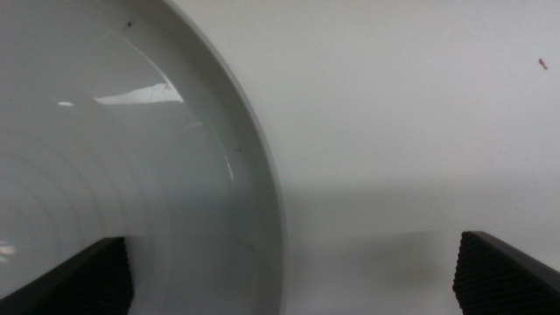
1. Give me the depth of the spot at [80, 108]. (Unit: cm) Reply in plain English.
The camera sees the spot at [80, 108] at a depth of 11.9 cm.
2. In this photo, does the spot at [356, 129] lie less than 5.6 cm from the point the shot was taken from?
No
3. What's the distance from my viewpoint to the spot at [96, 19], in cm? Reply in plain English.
The spot at [96, 19] has a depth from the camera of 11.4 cm.
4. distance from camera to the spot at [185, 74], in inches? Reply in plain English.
Relative to the camera, the spot at [185, 74] sits at a depth of 4.6 in.
